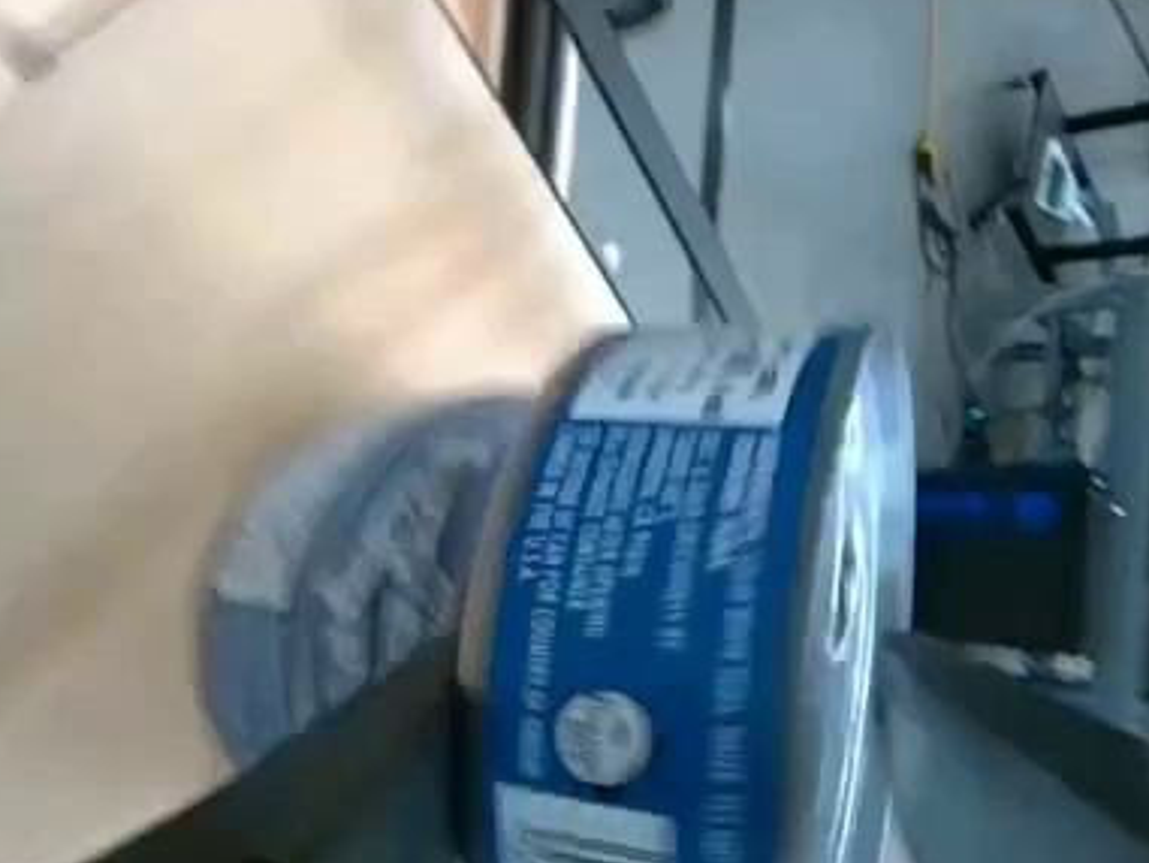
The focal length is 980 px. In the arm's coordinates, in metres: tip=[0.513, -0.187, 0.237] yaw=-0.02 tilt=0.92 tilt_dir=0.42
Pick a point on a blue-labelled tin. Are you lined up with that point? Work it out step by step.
Blue-labelled tin: at (686, 686)
Where the gripper would land if it went straight down: (241, 610)
Error right in the image: about -0.021 m (measured parallel to the ground, though from here the point appears right of the landing spot)
Error up in the image: about 0.004 m
Image right, in the arm's axes = (cos(yaw), sin(yaw)) = (cos(-0.02), sin(-0.02)) = (1.000, -0.020)
Image up, in the arm's axes = (-sin(yaw), cos(yaw)) = (0.020, 1.000)
Move = error right * image right + error up * image up = -0.021 * (1.000, -0.020) + 0.004 * (0.020, 1.000) = (-0.021, 0.004) m
New position = tip + move = (0.513, -0.187) + (-0.021, 0.004) = (0.492, -0.183) m
Distance to move = sqrt((-0.021)^2 + 0.004^2) = 0.021 m
Lined up (within 0.02 m)? 0.021 >= 0.02, so no
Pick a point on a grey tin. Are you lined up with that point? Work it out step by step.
Grey tin: at (339, 565)
Where the gripper would land if it went straight down: (241, 610)
Error right in the image: about -0.006 m (measured parallel to the ground, though from here the point appears right of the landing spot)
Error up in the image: about 0.010 m
Image right, in the arm's axes = (cos(yaw), sin(yaw)) = (cos(-0.02), sin(-0.02)) = (1.000, -0.020)
Image up, in the arm's axes = (-sin(yaw), cos(yaw)) = (0.020, 1.000)
Move = error right * image right + error up * image up = -0.006 * (1.000, -0.020) + 0.010 * (0.020, 1.000) = (-0.006, 0.010) m
New position = tip + move = (0.513, -0.187) + (-0.006, 0.010) = (0.507, -0.177) m
Distance to move = sqrt((-0.006)^2 + 0.010^2) = 0.012 m
Lined up (within 0.02 m)? 0.012 < 0.02, so yes
